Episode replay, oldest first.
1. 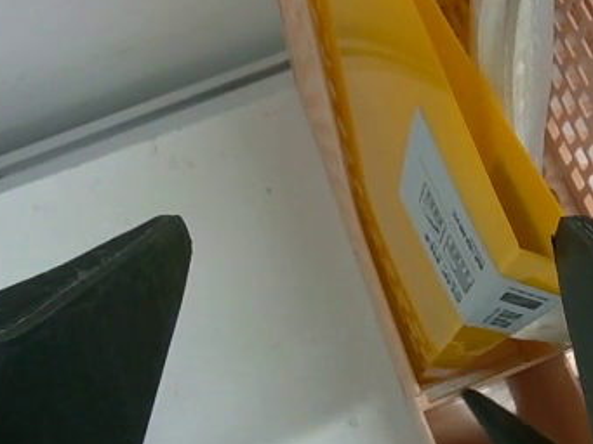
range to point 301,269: 46 cm
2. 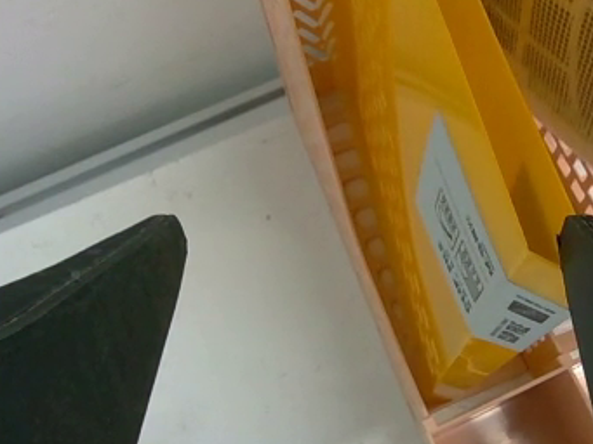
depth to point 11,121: 50 cm
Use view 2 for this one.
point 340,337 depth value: 45 cm
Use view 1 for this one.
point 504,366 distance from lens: 39 cm
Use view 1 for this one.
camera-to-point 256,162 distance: 49 cm
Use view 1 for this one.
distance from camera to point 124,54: 51 cm
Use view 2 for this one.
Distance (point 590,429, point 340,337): 16 cm
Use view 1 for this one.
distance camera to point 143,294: 13 cm
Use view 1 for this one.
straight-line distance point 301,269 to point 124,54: 21 cm
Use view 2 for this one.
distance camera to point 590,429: 37 cm
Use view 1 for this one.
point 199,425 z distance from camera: 44 cm
